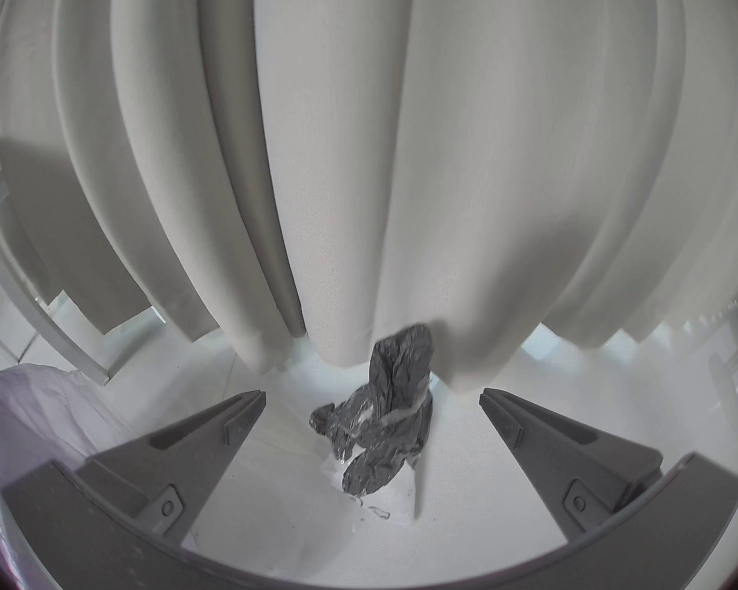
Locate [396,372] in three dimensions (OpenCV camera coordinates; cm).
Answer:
(1.8, 4.9, 14.5)

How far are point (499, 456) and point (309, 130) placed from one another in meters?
0.369

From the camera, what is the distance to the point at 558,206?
0.101 meters

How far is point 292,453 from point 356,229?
26.3cm

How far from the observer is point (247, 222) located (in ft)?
0.526

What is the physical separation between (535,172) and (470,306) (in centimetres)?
11.1

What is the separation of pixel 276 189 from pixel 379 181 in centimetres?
7.2

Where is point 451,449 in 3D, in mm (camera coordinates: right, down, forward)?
(99, 188, 245)

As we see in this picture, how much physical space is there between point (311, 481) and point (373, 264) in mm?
249

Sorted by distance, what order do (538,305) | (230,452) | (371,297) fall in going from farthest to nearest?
1. (371,297)
2. (538,305)
3. (230,452)

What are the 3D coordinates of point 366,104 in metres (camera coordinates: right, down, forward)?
(-0.001, -0.091, 0.091)

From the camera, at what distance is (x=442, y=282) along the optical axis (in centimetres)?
17.9

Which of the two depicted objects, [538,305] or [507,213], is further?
[538,305]

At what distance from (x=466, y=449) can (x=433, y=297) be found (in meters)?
0.204

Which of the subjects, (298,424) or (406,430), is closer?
(406,430)

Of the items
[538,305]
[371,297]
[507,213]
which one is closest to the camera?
[507,213]

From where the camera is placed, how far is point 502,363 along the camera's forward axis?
0.213m

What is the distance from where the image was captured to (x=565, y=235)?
0.107 metres

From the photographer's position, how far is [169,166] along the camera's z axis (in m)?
0.097

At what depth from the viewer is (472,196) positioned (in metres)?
0.127

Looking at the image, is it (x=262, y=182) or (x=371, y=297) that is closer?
(x=262, y=182)

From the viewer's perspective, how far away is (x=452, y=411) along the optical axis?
0.907 feet

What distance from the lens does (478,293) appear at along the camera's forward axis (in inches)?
6.67
